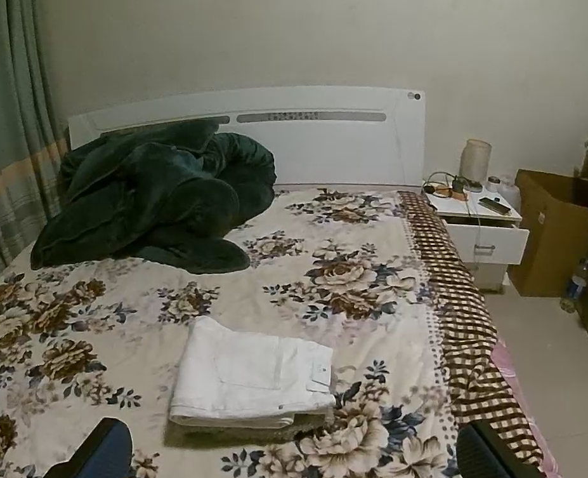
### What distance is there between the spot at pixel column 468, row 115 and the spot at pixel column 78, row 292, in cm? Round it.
About 190 cm

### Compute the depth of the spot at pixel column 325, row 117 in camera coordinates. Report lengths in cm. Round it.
About 182 cm

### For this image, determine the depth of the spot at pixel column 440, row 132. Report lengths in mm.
About 1861 mm

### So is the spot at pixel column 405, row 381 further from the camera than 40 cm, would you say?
Yes

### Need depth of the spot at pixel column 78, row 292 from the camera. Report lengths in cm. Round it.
About 115 cm

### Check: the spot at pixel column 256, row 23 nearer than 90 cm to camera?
No

